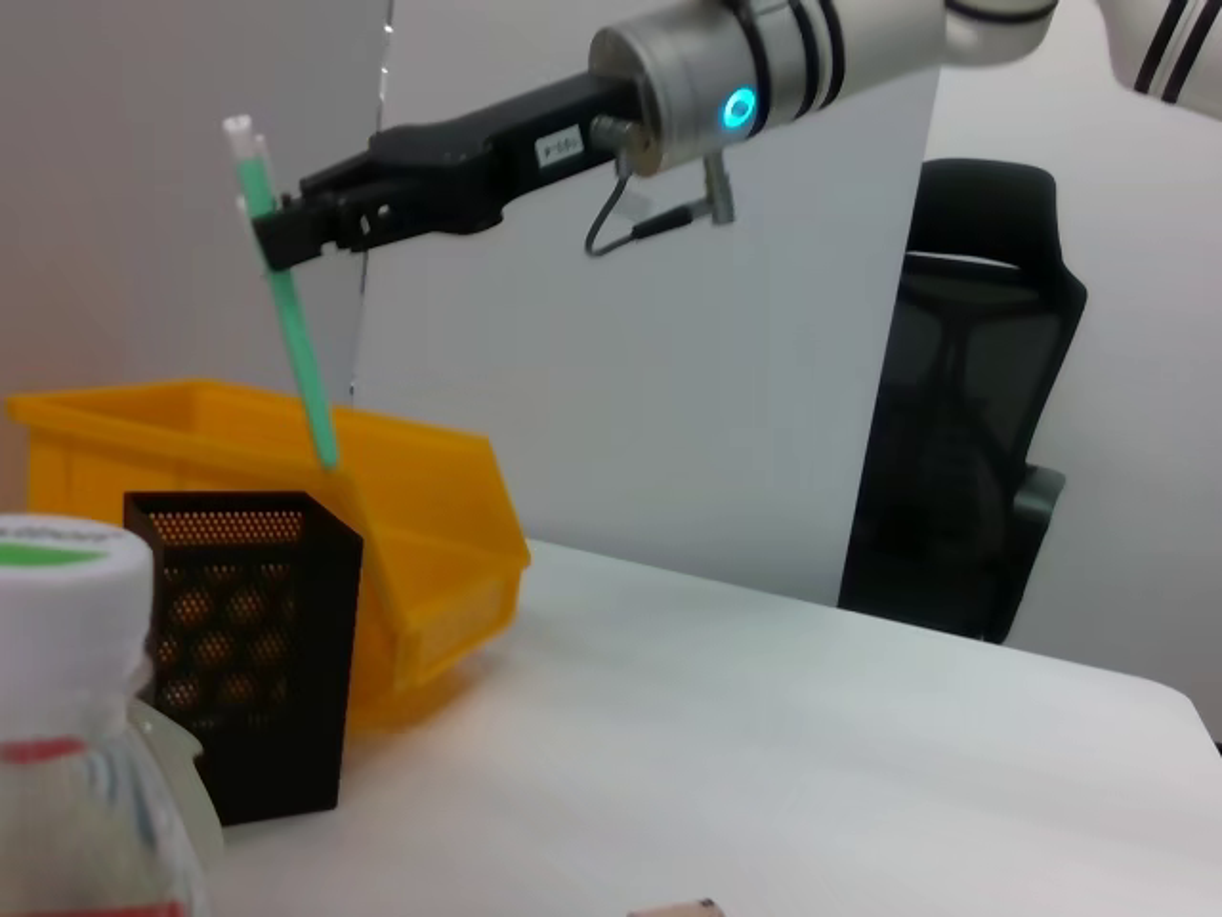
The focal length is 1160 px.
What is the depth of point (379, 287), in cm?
89.7
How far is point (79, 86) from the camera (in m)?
0.600
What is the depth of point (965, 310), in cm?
225.4
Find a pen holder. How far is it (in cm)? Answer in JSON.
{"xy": [252, 631], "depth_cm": 41.6}
